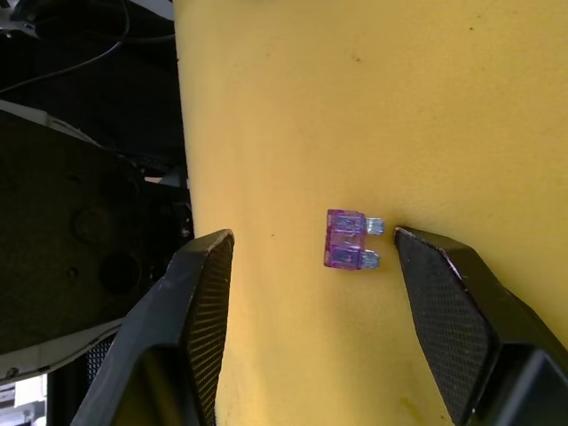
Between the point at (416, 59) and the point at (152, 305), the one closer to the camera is the point at (152, 305).
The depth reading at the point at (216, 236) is 10.3 centimeters.
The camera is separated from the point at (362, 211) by 10.6 centimeters.
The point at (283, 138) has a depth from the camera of 13.9 centimeters.
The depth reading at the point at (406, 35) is 9.7 centimeters.
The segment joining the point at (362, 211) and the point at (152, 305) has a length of 6.6 centimeters.
